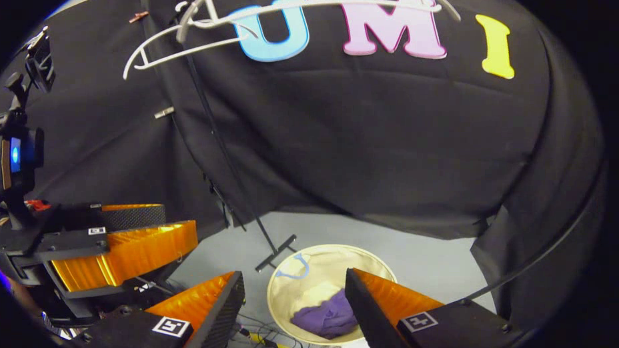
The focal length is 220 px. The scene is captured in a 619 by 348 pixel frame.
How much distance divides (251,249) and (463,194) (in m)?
1.223

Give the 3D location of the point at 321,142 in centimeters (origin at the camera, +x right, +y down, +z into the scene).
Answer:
(5.5, -15.6, 91.7)

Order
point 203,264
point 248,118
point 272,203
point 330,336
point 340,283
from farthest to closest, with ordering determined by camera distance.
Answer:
point 272,203, point 203,264, point 248,118, point 340,283, point 330,336

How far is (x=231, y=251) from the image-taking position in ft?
3.807

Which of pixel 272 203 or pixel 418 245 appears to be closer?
pixel 418 245

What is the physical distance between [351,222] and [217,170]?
0.880 meters

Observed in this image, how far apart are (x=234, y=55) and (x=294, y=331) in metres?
1.119

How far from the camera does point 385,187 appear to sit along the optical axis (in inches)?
39.54

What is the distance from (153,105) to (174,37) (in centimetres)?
39.9

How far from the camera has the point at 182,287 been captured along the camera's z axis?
0.941m

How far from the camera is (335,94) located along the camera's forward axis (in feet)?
2.426

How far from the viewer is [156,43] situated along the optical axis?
62.3cm

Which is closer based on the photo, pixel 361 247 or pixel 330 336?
pixel 330 336

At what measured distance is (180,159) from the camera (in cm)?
99.1

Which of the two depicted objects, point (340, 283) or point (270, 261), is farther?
point (270, 261)

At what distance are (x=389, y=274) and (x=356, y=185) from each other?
58.2 centimetres

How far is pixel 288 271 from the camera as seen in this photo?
62.3cm

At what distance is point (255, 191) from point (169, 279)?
2.973 ft

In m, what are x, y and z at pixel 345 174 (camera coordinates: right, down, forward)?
(0.172, 0.001, 1.015)

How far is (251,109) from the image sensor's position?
0.880 metres

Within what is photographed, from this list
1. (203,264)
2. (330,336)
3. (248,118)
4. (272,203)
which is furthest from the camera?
(272,203)

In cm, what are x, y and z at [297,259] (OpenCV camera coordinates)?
(-3.4, 31.6, 64.4)

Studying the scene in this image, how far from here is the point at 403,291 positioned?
0.330 feet
